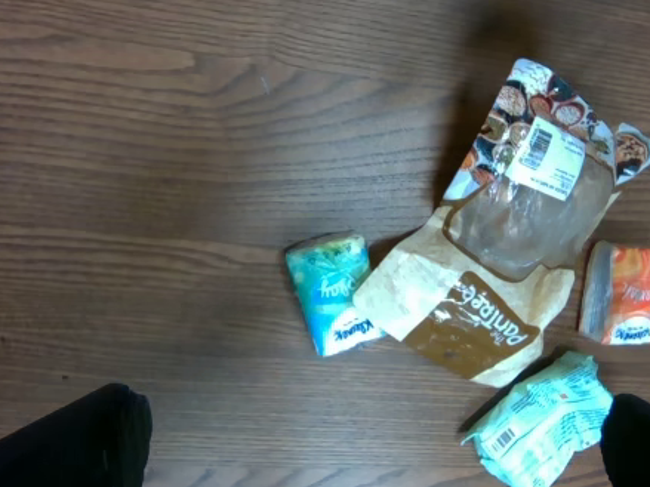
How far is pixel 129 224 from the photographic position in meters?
0.33

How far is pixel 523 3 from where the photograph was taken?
13.23 inches

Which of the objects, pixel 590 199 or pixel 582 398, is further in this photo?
pixel 582 398

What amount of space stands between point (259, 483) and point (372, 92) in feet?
0.96

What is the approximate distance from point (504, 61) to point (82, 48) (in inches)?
11.18

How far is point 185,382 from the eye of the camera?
0.34 metres

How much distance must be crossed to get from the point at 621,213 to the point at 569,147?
0.381 feet

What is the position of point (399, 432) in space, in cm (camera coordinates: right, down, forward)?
(5.7, 14.4, 36.0)

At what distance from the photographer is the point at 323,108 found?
0.33 meters

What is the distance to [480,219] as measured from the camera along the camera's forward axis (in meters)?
0.31

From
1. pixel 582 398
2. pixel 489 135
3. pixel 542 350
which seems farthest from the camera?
pixel 542 350

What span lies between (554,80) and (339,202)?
157 mm

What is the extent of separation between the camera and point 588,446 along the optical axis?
348 mm

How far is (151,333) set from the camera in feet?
1.11

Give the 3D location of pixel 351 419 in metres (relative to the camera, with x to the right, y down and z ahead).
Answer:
(0.020, 0.131, 0.356)

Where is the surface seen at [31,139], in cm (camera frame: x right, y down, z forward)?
(-18.4, -6.5, 32.1)

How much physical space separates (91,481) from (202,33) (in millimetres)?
299

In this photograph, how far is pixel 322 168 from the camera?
1.102ft

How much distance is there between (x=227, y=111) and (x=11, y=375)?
22.4 centimetres

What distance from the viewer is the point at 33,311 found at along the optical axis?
331mm

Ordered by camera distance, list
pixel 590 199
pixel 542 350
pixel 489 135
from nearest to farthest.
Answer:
pixel 489 135, pixel 590 199, pixel 542 350

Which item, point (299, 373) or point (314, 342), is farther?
point (299, 373)
